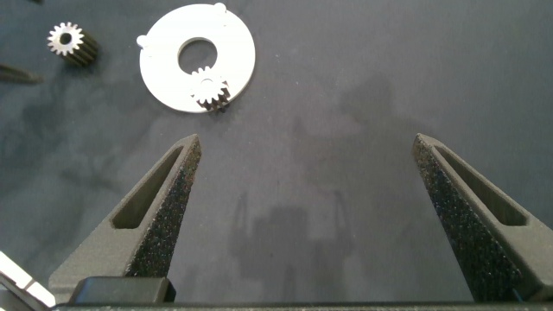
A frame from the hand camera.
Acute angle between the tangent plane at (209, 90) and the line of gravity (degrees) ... 82
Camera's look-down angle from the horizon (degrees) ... 79
